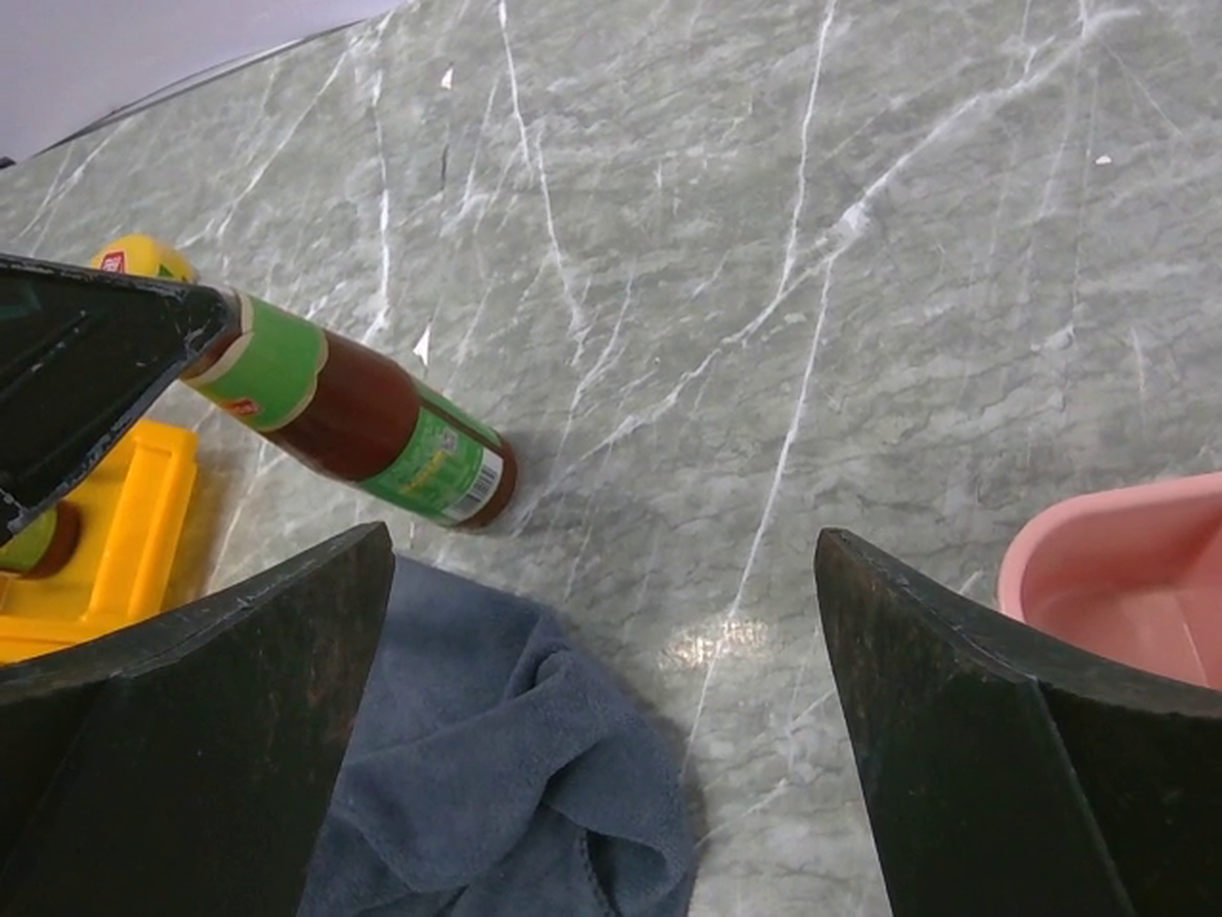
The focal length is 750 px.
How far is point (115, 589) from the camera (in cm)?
38.2
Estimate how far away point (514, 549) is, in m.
0.35
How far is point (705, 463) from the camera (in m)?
0.33
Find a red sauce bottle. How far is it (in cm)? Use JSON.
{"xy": [329, 400], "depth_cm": 25.4}
